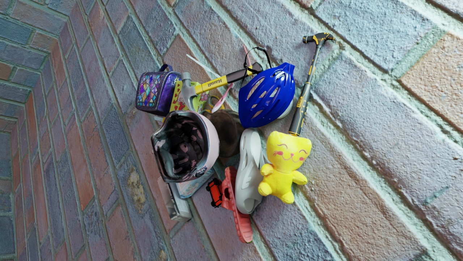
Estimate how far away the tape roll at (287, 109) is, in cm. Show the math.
Opposite edges: (272, 93), (282, 118)
Real size parallel to the image plane: about 8.4 cm
Size in the image = sqrt((282 - 272)^2 + (118 - 93)^2) = 27 px
Focal length: about 330 px
Distance = focal length * real size / size in the image = 330 * 8.4 / 27 = 102.7 cm
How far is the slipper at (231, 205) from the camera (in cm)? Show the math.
Opposite edges: (225, 168), (246, 243)
Real size parallel to the image plane: about 24.2 cm
Size in the image = sqrt((246 - 225)^2 + (243 - 168)^2) = 78 px
Distance = focal length * real size / size in the image = 330 * 24.2 / 78 = 102.4 cm
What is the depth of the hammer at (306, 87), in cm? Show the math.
Opposite edges: (327, 32), (289, 133)
Real size parallel to the image plane: about 31.8 cm
Size in the image = sqrt((327 - 289)^2 + (133 - 32)^2) = 108 px
Distance = focal length * real size / size in the image = 330 * 31.8 / 108 = 97.2 cm
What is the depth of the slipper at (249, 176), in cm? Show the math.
Opposite edges: (252, 128), (246, 214)
Real size parallel to the image plane: about 26.1 cm
Size in the image = sqrt((252 - 246)^2 + (214 - 128)^2) = 86 px
Distance = focal length * real size / size in the image = 330 * 26.1 / 86 = 100.2 cm
